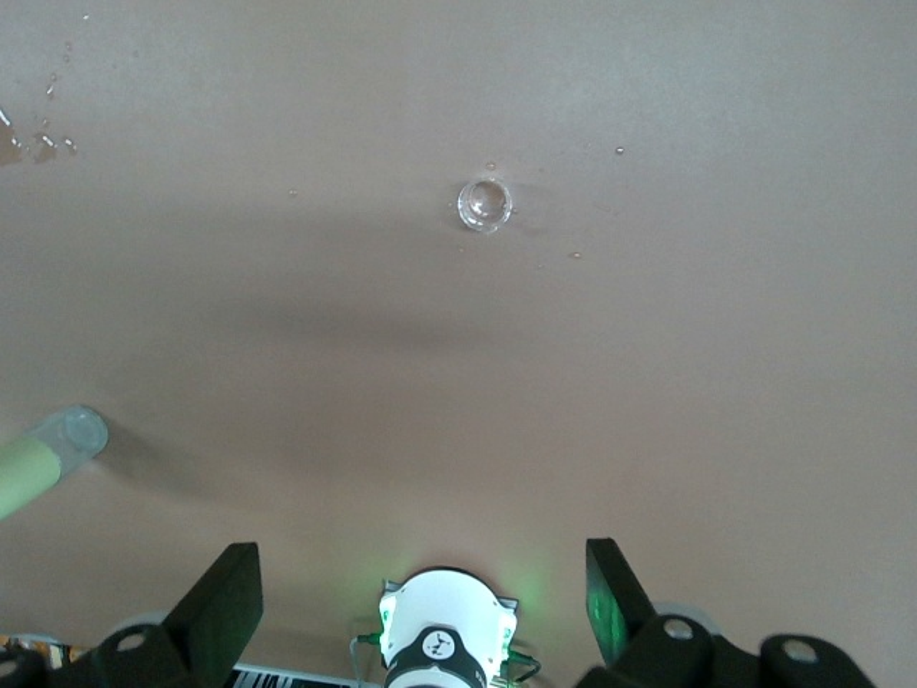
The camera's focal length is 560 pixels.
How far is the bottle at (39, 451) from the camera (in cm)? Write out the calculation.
Physical size ≈ 6.9 cm
Edge pixels: (27, 432), (59, 481)
Size in the image = √((59 − 27)² + (481 − 432)²) = 59 px
Depth = focal length × physical size ÷ size in the image = 560 × 6.9 ÷ 59 = 65.5 cm
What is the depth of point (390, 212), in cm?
59.4
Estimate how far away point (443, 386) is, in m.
0.659
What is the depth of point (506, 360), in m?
0.640
